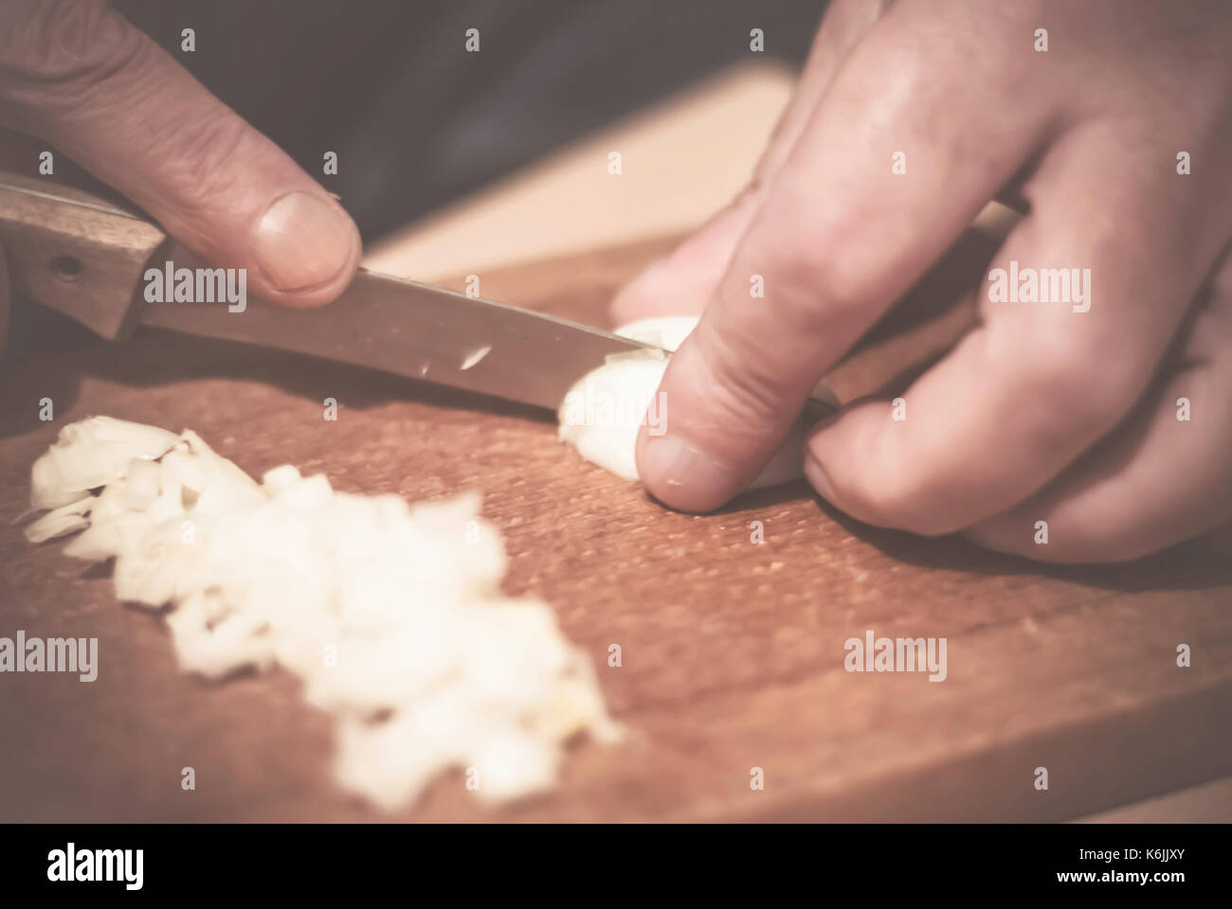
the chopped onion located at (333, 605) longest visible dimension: 0.09 m
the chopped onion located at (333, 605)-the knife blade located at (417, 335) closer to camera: The chopped onion
